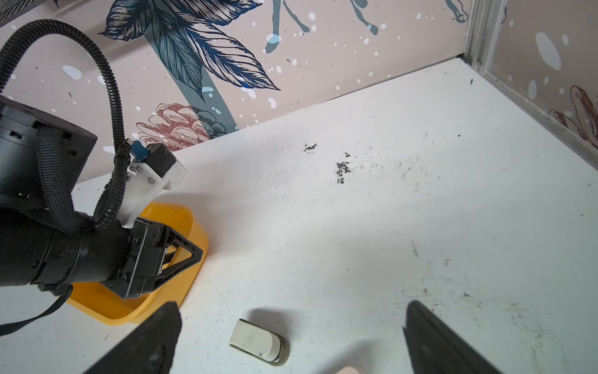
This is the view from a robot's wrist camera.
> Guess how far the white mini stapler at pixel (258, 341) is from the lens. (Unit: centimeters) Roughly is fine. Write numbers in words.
twenty-four centimetres
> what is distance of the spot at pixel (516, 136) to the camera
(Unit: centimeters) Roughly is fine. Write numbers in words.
thirty-three centimetres
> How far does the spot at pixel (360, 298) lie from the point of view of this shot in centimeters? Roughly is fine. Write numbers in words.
twenty-seven centimetres
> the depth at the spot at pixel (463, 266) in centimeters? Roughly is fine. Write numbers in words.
twenty-six centimetres
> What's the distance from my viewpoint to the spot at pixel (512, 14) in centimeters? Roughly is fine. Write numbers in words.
forty centimetres
